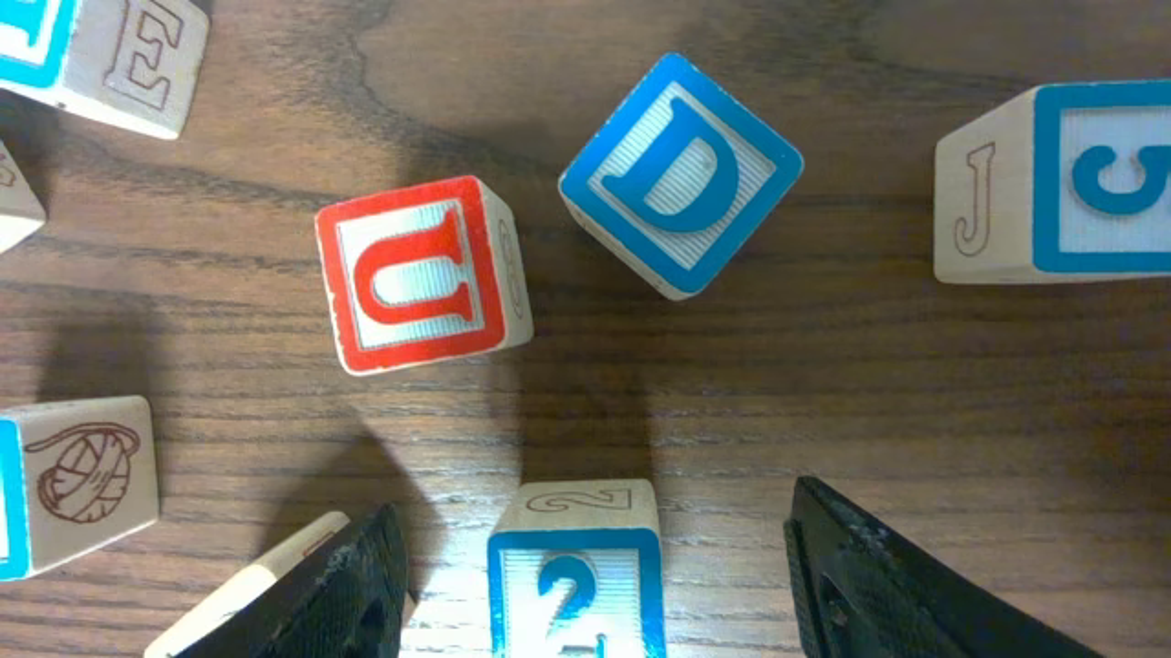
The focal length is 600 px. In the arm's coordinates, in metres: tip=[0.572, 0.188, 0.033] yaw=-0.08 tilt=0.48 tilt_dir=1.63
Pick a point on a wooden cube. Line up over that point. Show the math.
Wooden cube: at (79, 481)
Spot straight below the gripper: (580, 535)
Error right in the picture: about -0.101 m
Error up in the picture: about 0.004 m
Picture right, in the arm's axes = (cos(yaw), sin(yaw)) = (cos(-0.08), sin(-0.08)) = (0.997, -0.080)
Picture up, in the arm's axes = (-sin(yaw), cos(yaw)) = (0.080, 0.997)
Move = error right * picture right + error up * picture up = -0.101 * (0.997, -0.080) + 0.004 * (0.080, 0.997) = (-0.100, 0.012) m
New position = tip + move = (0.572, 0.188) + (-0.100, 0.012) = (0.472, 0.200) m
Length of the move = sqrt((-0.100)^2 + 0.012^2) = 0.101 m
Lined up already (within 0.02 m)? 0.101 >= 0.02, so no
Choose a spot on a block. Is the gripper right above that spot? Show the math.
Block: at (685, 170)
Spot straight below the gripper: (580, 535)
Error right in the picture: about 0.017 m
Error up in the picture: about 0.061 m
Picture right, in the arm's axes = (cos(yaw), sin(yaw)) = (cos(-0.08), sin(-0.08)) = (0.997, -0.080)
Picture up, in the arm's axes = (-sin(yaw), cos(yaw)) = (0.080, 0.997)
Move = error right * picture right + error up * picture up = 0.017 * (0.997, -0.080) + 0.061 * (0.080, 0.997) = (0.022, 0.059) m
New position = tip + move = (0.572, 0.188) + (0.022, 0.059) = (0.594, 0.247) m
Length of the move = sqrt(0.022^2 + 0.059^2) = 0.063 m
Lined up (within 0.02 m)? 0.063 >= 0.02, so no
